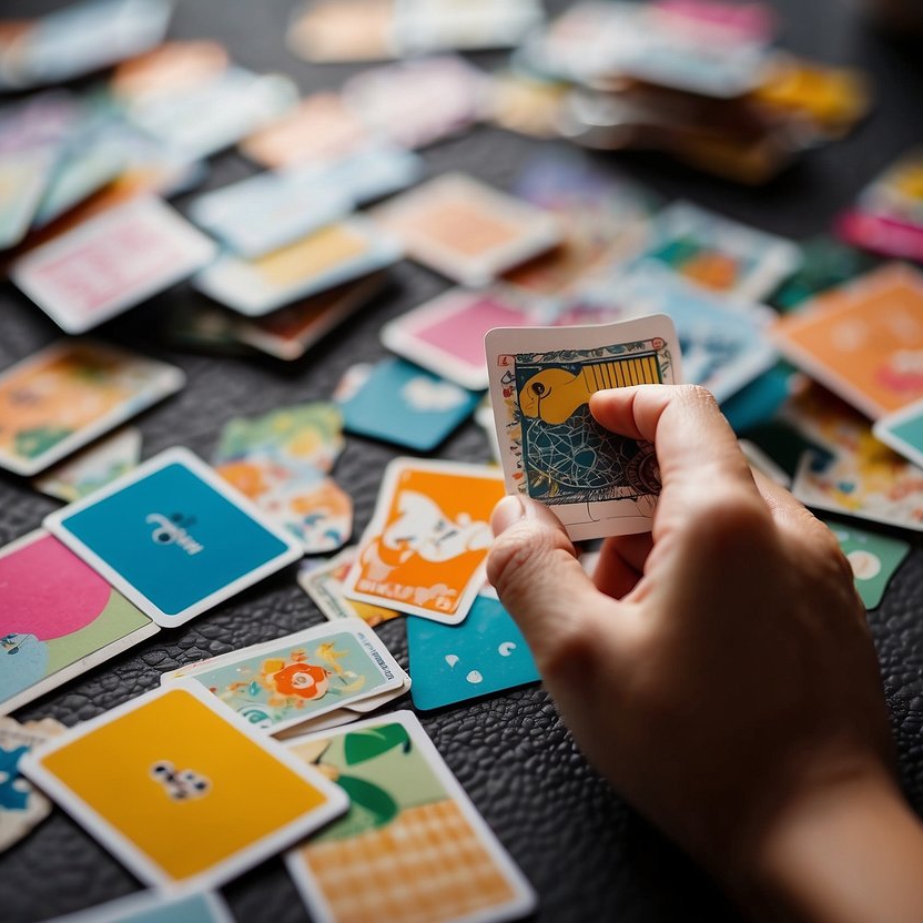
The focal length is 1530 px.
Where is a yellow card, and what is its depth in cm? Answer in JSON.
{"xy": [183, 788], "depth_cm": 38.4}
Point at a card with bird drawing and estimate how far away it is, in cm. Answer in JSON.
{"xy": [565, 421], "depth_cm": 42.7}
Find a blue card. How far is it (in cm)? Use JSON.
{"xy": [173, 537], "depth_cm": 44.5}
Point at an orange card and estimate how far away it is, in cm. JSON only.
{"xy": [880, 338], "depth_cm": 50.9}
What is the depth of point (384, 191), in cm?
58.8
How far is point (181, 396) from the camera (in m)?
0.500
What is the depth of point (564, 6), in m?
0.711
